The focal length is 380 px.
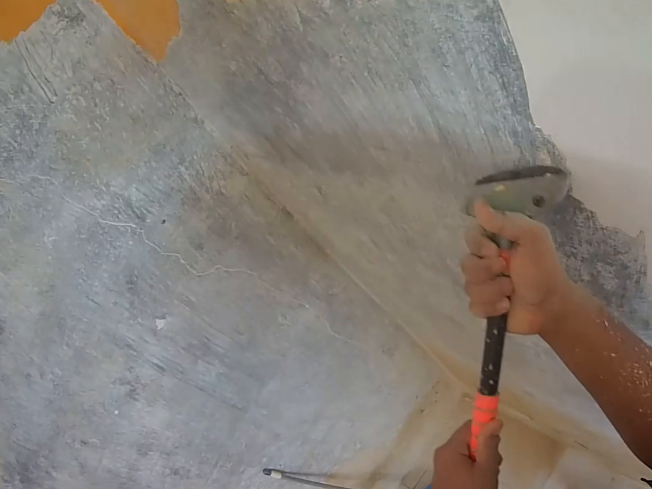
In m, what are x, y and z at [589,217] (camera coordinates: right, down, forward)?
(0.223, -0.030, 0.271)

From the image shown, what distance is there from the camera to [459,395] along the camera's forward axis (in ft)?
6.079

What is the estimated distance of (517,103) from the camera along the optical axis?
239 millimetres

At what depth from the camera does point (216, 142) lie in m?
0.852

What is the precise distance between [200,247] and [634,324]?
0.892 meters

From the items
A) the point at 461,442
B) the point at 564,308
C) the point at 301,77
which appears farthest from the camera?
the point at 301,77

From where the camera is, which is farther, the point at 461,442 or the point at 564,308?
the point at 461,442

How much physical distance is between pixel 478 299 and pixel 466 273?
2.5 centimetres

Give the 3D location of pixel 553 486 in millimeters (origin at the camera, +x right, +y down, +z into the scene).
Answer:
(1009, 1139, 1268)

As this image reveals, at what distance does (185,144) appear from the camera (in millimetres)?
816

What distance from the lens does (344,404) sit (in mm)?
1364

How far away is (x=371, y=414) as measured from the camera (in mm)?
1467

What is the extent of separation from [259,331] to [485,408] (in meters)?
0.846

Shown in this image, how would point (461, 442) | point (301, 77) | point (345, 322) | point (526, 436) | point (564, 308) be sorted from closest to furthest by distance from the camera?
1. point (564, 308)
2. point (461, 442)
3. point (301, 77)
4. point (345, 322)
5. point (526, 436)

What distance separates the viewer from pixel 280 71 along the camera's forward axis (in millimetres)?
448

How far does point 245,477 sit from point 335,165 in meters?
1.149

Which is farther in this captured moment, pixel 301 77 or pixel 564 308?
pixel 301 77

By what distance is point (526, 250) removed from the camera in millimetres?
264

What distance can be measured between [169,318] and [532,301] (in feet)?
2.846

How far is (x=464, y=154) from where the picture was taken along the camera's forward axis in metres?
0.337

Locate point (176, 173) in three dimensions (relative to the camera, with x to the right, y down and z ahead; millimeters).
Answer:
(-355, -169, 826)

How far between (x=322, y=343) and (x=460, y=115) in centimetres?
102.6
